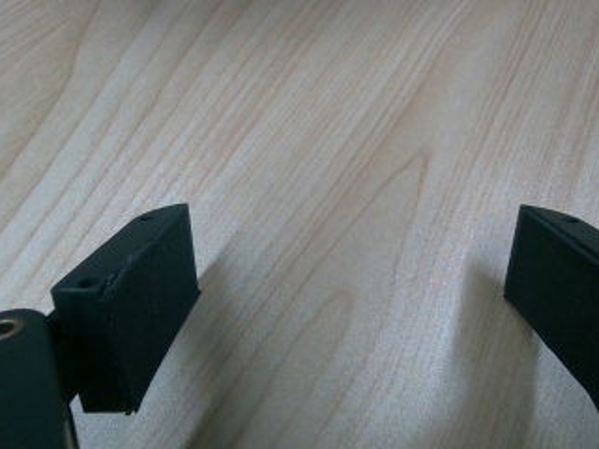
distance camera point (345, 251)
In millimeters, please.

about 106 millimeters

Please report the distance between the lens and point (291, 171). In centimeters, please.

about 11.8 centimeters

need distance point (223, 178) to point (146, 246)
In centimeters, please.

about 4.7 centimeters

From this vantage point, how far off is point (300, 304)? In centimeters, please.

about 10.1 centimeters

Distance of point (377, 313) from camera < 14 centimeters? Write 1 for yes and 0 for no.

1

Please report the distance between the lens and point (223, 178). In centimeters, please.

about 11.8 centimeters

